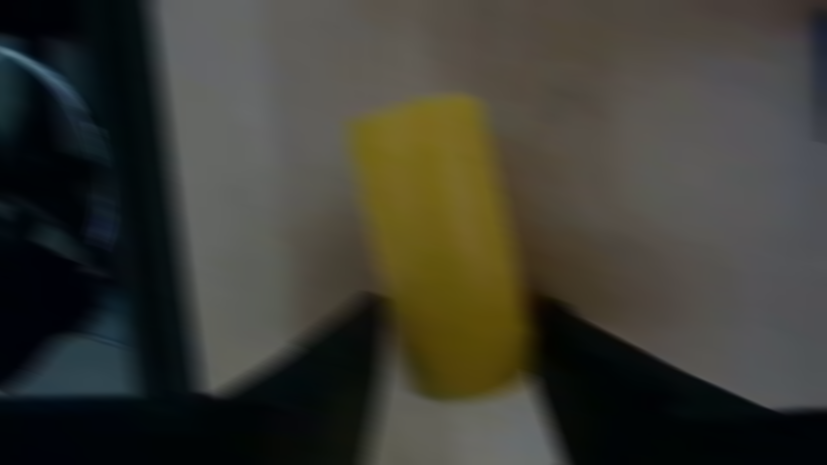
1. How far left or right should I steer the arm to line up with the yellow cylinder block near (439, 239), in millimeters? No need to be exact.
Left: 6 mm
